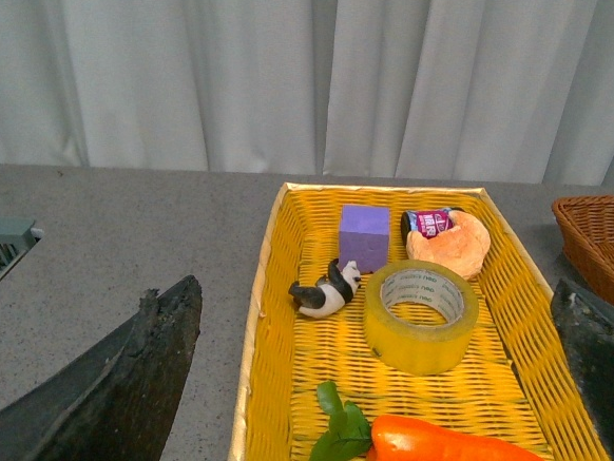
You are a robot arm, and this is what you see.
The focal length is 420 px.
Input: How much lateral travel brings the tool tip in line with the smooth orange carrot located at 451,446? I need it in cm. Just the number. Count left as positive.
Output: -7.6
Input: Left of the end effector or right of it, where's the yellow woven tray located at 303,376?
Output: left
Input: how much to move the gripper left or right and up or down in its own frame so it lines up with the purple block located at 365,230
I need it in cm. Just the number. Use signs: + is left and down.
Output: -2.6, 18.6
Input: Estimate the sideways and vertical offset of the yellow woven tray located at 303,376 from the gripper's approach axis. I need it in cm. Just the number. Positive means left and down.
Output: 3.8, 25.2
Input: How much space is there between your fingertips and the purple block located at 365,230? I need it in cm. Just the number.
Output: 37.5
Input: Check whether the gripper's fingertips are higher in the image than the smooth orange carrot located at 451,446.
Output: Yep.
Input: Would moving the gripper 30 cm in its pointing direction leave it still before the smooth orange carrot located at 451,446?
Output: Nope.
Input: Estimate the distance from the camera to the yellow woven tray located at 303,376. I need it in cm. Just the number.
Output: 38.3
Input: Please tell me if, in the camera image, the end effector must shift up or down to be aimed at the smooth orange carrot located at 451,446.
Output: down
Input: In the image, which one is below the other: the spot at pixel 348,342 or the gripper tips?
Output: The spot at pixel 348,342.
